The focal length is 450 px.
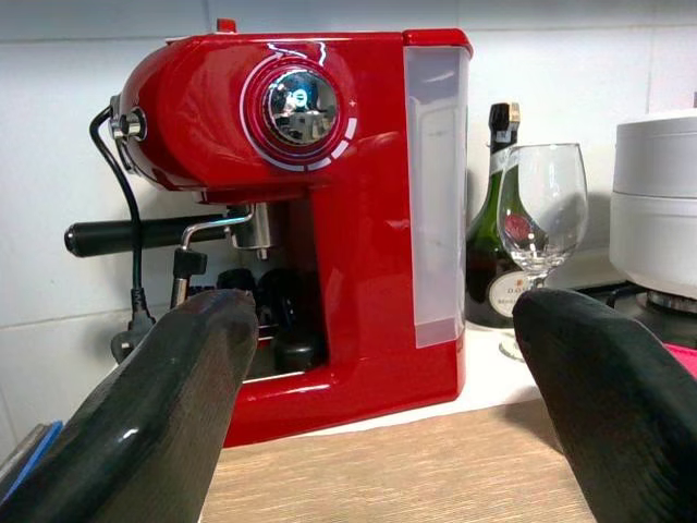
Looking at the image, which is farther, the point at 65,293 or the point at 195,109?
the point at 65,293

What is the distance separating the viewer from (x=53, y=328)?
47.1 centimetres

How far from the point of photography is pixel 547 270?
1.314 feet

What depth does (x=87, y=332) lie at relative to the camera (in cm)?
48.1

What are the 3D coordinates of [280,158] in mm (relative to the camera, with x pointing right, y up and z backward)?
(-42, 62, -272)

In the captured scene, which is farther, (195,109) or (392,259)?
(392,259)

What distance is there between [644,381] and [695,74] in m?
0.74

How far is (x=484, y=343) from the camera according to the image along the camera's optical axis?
0.44 meters

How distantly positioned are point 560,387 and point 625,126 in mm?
448

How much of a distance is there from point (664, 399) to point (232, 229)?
334 mm

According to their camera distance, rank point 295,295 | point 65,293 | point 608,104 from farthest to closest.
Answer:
point 608,104, point 65,293, point 295,295

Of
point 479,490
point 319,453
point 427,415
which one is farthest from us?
point 427,415

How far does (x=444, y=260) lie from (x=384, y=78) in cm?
13.3

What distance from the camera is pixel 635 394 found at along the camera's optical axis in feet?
0.20

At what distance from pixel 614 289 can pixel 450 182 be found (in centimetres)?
32.1

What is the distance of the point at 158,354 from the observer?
0.07 m

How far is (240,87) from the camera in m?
0.26

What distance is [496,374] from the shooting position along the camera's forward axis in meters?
0.38

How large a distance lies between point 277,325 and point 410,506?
20.6 centimetres

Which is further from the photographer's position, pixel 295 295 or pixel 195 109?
pixel 295 295

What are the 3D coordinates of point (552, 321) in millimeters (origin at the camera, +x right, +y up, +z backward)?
(39, -12, -85)

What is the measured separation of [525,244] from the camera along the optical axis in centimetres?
40.4

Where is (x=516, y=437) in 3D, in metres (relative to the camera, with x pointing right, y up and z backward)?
(0.113, -0.118, -0.292)
